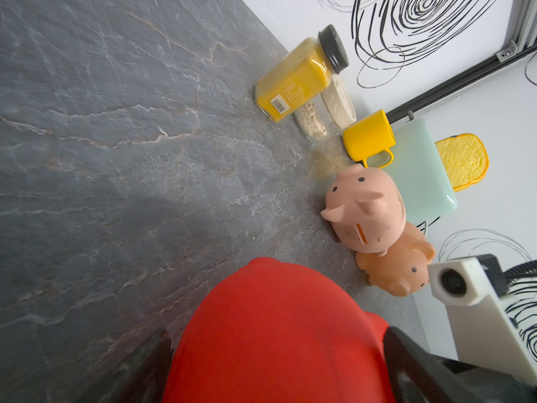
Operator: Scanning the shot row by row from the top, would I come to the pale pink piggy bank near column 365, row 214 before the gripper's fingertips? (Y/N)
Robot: Y.
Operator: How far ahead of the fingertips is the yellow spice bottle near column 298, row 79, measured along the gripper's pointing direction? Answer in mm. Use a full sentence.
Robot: Ignoring sideways offset, the yellow spice bottle near column 298, row 79 is ahead of the fingertips along the approach axis by 214 mm.
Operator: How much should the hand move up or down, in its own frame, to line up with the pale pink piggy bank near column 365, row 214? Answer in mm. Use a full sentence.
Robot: The up/down move of the end effector in its own frame that lines it up with the pale pink piggy bank near column 365, row 214 is 50 mm down.
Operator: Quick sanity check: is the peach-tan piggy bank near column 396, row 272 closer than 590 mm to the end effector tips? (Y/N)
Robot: Y
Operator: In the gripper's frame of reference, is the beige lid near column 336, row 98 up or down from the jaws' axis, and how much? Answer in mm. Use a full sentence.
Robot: In the gripper frame, the vertical correction needed to align with the beige lid near column 336, row 98 is 69 mm up.
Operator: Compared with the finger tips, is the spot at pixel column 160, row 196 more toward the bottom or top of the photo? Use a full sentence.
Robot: The spot at pixel column 160, row 196 is nearer the top of the photo than the finger tips.
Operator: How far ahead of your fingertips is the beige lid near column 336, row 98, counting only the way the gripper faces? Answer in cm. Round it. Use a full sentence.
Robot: Only counting the approach direction, the beige lid near column 336, row 98 is forward of the fingertip plane by 28 cm.
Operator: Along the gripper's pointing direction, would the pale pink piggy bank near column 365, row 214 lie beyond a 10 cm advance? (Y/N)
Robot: Y
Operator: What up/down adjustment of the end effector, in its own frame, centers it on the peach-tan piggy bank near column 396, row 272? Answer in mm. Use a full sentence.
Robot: In gripper coordinates, the vertical correction needed to align with the peach-tan piggy bank near column 396, row 272 is 146 mm down.
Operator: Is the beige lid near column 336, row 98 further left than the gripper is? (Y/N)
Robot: N
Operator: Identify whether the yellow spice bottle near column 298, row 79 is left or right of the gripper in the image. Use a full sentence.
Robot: To center on the yellow spice bottle near column 298, row 79, the arm must translate right.
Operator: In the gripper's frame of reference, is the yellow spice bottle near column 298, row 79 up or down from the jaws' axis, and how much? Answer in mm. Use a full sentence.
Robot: The TCP, moving up or down in the tool frame to center on the yellow spice bottle near column 298, row 79, needs to go 90 mm up.
